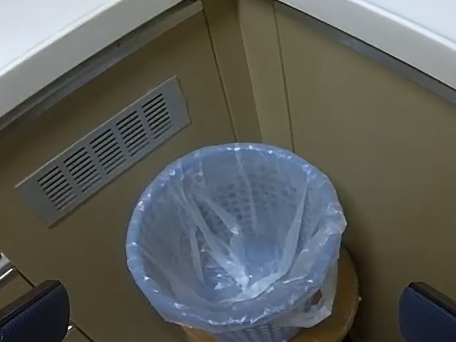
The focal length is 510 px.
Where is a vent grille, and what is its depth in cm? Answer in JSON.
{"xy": [67, 180], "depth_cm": 55.4}
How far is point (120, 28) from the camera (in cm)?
47.2
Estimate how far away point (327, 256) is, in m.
0.506
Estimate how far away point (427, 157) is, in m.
0.461
